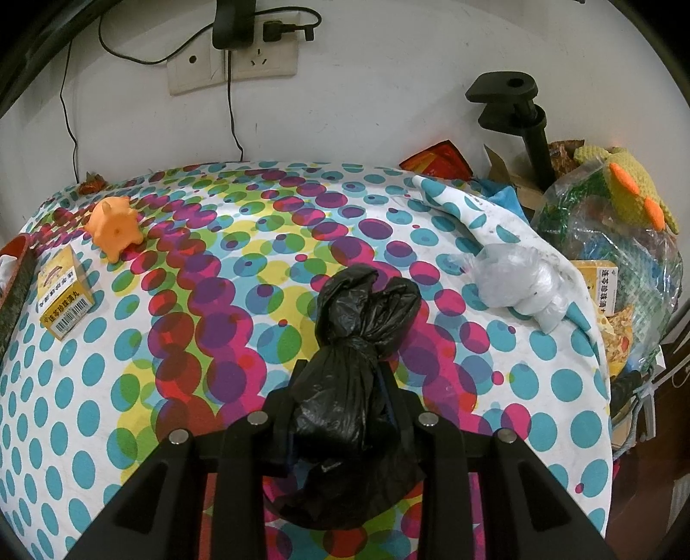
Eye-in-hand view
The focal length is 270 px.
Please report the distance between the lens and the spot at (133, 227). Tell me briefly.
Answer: Depth: 178mm.
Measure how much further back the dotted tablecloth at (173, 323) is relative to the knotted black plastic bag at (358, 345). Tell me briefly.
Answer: Around 35mm, I think.
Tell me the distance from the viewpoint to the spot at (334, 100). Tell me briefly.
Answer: Its depth is about 241mm.
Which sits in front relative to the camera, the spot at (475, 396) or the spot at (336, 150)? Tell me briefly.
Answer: Going with the spot at (475, 396).
